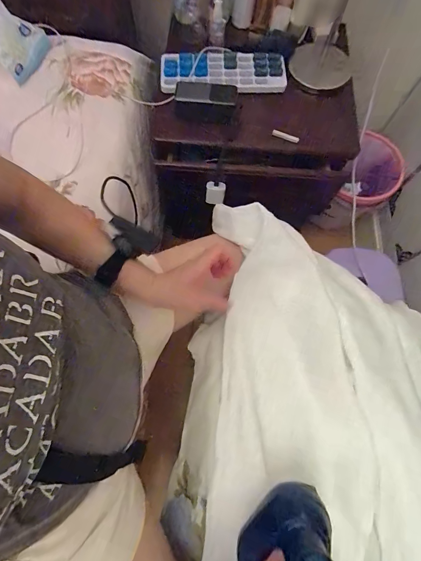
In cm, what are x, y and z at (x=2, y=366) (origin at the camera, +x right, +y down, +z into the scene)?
(-15.5, 6.4, 21.7)

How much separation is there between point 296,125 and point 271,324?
1.445 ft

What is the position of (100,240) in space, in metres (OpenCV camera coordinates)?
(-0.151, -0.055, 0.405)

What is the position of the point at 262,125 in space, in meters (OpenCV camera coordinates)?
(0.113, -0.339, 0.656)

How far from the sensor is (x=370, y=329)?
0.525 metres

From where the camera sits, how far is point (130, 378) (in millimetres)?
368

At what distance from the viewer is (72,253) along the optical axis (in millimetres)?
396

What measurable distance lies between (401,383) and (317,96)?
0.612 meters

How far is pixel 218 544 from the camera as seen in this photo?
41.0 centimetres

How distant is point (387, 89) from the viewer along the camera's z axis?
1.022 m

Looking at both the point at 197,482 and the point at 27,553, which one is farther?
the point at 197,482

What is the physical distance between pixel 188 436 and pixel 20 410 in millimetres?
379

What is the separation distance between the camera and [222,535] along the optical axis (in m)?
0.416

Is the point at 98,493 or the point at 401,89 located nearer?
the point at 98,493

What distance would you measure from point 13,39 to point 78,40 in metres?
0.135

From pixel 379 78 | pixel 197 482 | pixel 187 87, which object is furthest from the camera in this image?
pixel 379 78

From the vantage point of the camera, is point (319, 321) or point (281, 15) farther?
point (281, 15)

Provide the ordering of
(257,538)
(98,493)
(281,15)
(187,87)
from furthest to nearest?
(281,15)
(187,87)
(98,493)
(257,538)

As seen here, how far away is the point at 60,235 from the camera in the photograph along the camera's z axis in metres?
0.388

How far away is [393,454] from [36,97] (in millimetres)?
981

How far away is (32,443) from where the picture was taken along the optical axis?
0.232m

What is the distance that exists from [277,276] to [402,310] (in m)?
0.238

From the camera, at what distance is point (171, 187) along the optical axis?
2.336 feet
